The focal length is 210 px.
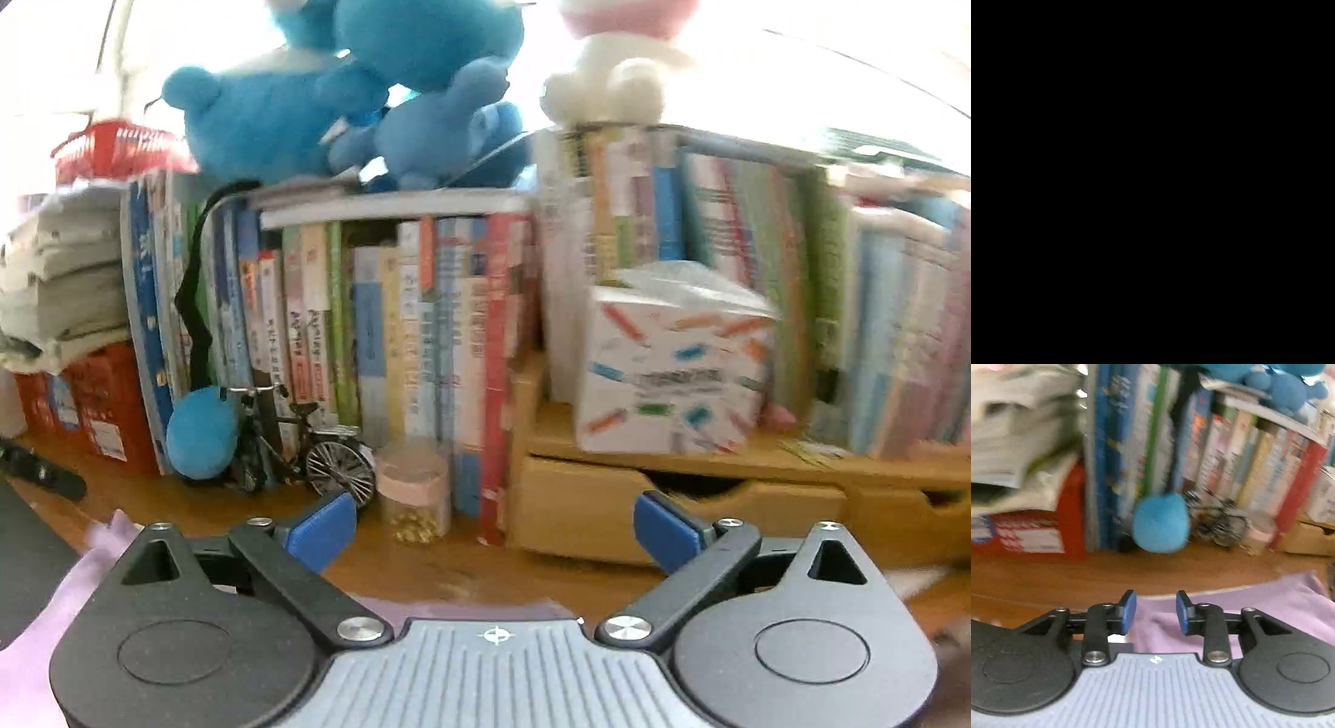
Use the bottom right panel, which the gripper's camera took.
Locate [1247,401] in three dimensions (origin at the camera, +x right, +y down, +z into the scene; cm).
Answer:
(12.8, -19.8, 21.5)

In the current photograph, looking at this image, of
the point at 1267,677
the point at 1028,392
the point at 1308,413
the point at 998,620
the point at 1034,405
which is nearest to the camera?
the point at 1267,677

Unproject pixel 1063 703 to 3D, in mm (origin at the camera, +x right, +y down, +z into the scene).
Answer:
(-23, 40, 39)

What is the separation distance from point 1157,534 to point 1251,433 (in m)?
0.209

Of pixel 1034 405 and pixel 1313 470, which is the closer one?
pixel 1034 405

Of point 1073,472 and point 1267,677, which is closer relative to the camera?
point 1267,677

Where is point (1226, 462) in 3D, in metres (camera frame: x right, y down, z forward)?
(0.109, -0.125, 0.285)

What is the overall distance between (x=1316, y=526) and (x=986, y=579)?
59.3 cm

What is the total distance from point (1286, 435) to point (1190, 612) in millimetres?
321

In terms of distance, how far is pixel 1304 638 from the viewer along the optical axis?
0.058 m

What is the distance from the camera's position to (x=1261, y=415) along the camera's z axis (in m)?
0.229

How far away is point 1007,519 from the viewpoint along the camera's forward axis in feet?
0.779

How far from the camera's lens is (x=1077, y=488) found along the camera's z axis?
0.231 meters

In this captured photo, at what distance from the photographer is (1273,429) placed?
247 mm

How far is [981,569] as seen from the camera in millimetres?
238

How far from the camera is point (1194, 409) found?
0.722 feet

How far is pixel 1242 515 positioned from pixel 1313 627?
0.226m

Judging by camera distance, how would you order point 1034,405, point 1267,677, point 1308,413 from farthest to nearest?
point 1308,413 > point 1034,405 > point 1267,677

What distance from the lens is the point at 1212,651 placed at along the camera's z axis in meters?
0.063

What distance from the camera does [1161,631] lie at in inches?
8.51

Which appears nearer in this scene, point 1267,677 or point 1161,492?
point 1267,677

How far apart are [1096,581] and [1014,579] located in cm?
12.0

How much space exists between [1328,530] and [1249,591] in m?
0.282
